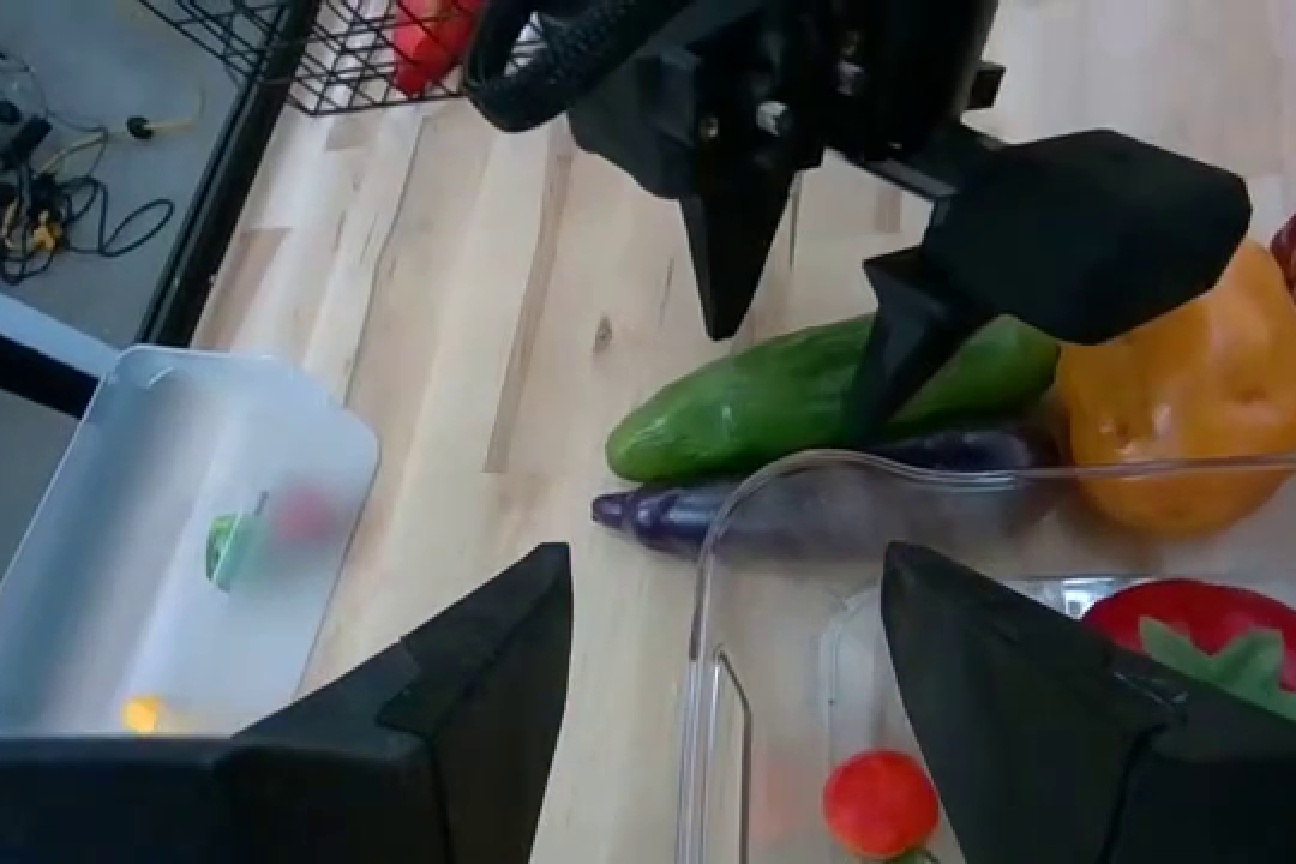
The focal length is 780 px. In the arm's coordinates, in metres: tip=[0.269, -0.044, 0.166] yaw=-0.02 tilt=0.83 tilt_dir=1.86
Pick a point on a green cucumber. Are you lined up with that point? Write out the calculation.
Green cucumber: pixel (810, 397)
Spot straight below the gripper: (858, 701)
Offset right in the picture: about -0.003 m
Offset up in the picture: about 0.098 m
Picture right, in the arm's axes = (cos(yaw), sin(yaw)) = (cos(-0.02), sin(-0.02)) = (1.000, -0.020)
Picture up, in the arm's axes = (-sin(yaw), cos(yaw)) = (0.020, 1.000)
Move = offset right * picture right + offset up * picture up = -0.003 * (1.000, -0.020) + 0.098 * (0.020, 1.000) = (-0.001, 0.098) m
New position = tip + move = (0.269, -0.044) + (-0.001, 0.098) = (0.268, 0.054) m
Distance to move = sqrt((-0.001)^2 + 0.098^2) = 0.098 m
Lined up (within 0.02 m)? 0.098 >= 0.02, so no
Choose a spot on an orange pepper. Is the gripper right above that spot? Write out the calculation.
Orange pepper: pixel (1194, 387)
Spot straight below the gripper: (858, 701)
Offset right in the picture: about 0.103 m
Offset up in the picture: about 0.071 m
Picture right, in the arm's axes = (cos(yaw), sin(yaw)) = (cos(-0.02), sin(-0.02)) = (1.000, -0.020)
Picture up, in the arm's axes = (-sin(yaw), cos(yaw)) = (0.020, 1.000)
Move = offset right * picture right + offset up * picture up = 0.103 * (1.000, -0.020) + 0.071 * (0.020, 1.000) = (0.104, 0.069) m
New position = tip + move = (0.269, -0.044) + (0.104, 0.069) = (0.373, 0.025) m
Distance to move = sqrt(0.104^2 + 0.069^2) = 0.125 m
Lined up (within 0.02 m)? 0.125 >= 0.02, so no
